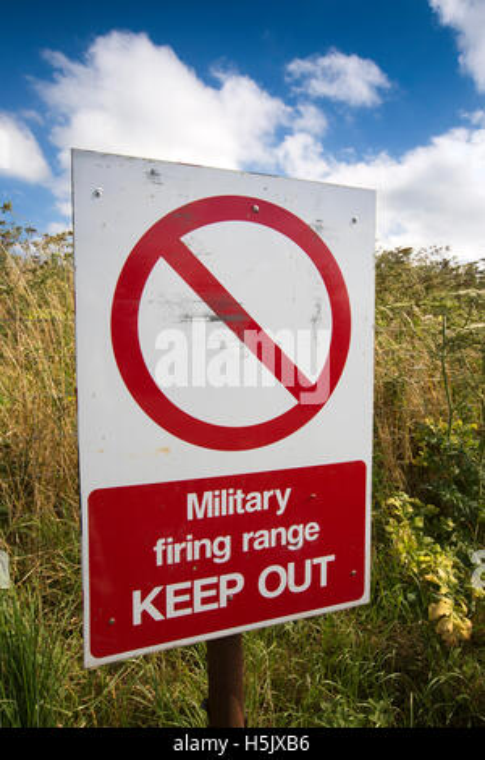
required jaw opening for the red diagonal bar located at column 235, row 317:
3.1 centimeters.
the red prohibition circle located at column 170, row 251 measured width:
32.2 centimeters.
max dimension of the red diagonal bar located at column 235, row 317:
26.0 centimeters.
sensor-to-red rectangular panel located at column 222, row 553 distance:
81.9 centimeters.
